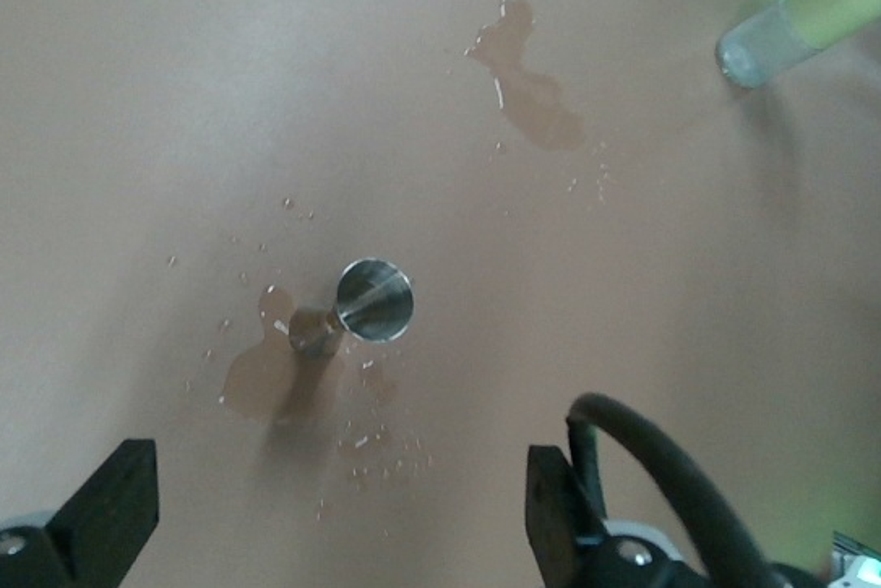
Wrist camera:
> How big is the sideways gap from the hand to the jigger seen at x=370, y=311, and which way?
Lining my fingers up with the jigger seen at x=370, y=311 takes a sideways move of 0.4 cm to the right.
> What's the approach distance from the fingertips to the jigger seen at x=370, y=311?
In the gripper's forward direction, the gap from the tips to the jigger seen at x=370, y=311 measures 21.3 cm.
